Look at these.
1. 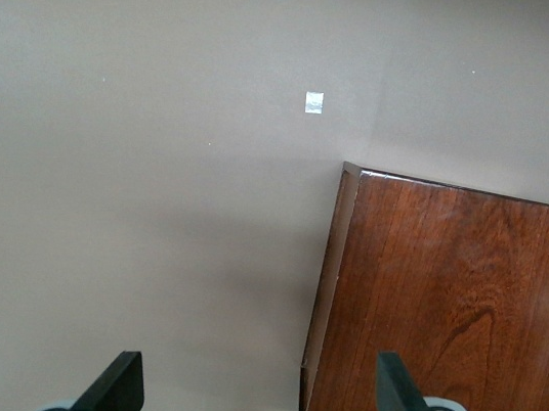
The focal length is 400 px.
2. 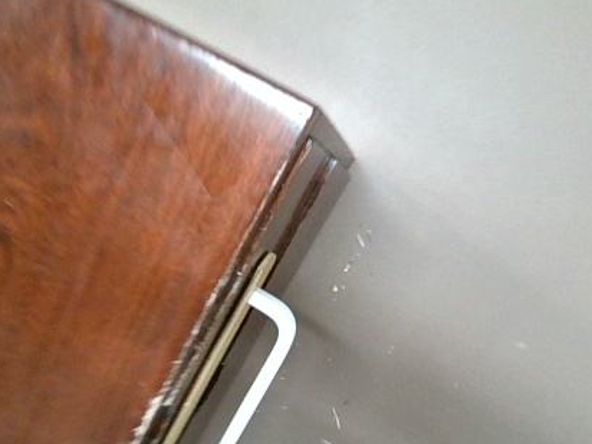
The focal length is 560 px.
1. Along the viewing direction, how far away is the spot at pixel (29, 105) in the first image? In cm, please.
61.4 cm.
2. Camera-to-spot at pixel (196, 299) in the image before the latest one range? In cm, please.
63.7 cm.
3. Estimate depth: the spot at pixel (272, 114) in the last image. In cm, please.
22.4 cm.
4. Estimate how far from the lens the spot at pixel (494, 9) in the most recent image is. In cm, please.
40.9 cm.
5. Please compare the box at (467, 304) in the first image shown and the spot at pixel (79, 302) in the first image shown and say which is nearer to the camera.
The box at (467, 304) in the first image shown.
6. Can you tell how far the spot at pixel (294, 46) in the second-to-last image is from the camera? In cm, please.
57.1 cm.
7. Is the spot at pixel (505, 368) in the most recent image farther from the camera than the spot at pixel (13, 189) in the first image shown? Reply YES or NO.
NO.
